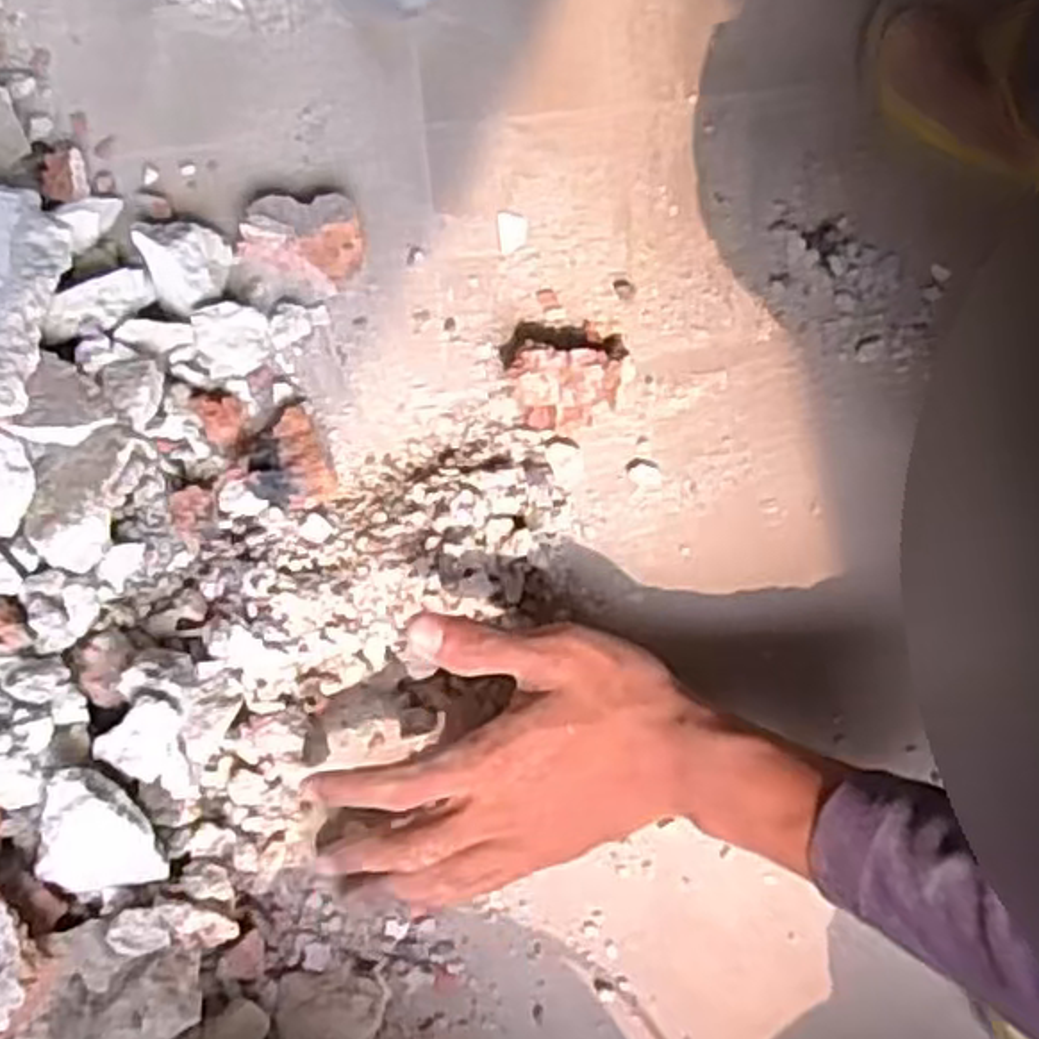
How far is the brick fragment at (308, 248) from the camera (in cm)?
50.9
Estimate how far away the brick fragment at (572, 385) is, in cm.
49.3
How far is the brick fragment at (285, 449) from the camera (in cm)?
49.0
